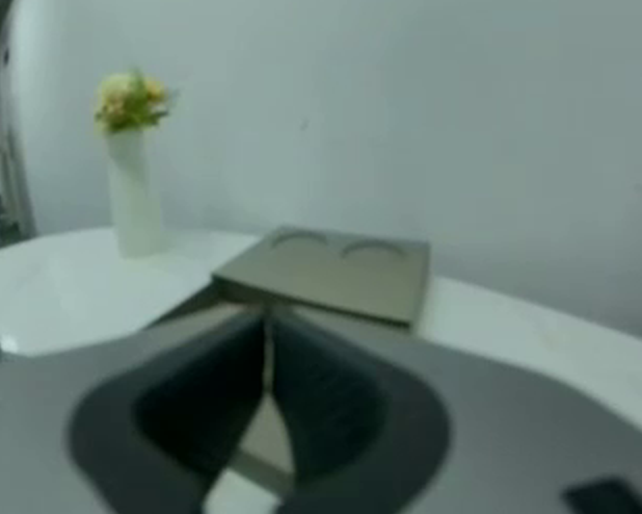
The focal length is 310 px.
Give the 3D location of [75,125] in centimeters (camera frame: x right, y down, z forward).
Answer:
(-105.1, -50.2, 100.4)

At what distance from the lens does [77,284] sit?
434 millimetres

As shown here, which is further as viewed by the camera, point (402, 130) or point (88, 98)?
point (88, 98)

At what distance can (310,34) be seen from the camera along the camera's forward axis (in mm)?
433

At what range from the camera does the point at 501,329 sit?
14.05 inches

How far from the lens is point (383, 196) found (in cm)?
49.8

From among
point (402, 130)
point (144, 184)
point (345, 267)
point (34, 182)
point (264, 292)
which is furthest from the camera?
point (34, 182)

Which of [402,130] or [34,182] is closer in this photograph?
[402,130]

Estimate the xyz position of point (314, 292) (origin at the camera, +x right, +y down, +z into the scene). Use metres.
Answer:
(-0.006, 0.039, 0.357)

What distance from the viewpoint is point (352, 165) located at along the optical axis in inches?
19.75

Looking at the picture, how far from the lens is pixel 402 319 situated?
0.31 m

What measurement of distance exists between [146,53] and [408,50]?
70.6 centimetres

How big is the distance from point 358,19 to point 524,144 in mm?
304

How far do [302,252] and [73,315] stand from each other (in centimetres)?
33.3

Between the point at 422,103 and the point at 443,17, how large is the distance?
12.5cm

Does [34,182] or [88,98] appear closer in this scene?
[88,98]

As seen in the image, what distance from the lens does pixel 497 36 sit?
1.065 feet

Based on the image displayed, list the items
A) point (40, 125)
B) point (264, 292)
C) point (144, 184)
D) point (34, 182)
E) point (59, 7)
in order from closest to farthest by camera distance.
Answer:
point (264, 292) < point (144, 184) < point (59, 7) < point (40, 125) < point (34, 182)

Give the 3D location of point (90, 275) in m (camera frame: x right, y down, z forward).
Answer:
(-0.385, 0.055, 0.460)

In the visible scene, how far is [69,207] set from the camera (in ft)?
4.28

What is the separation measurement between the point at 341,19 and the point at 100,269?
597mm

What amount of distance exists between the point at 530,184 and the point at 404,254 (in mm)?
197

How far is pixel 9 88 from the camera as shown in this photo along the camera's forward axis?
1.63 metres
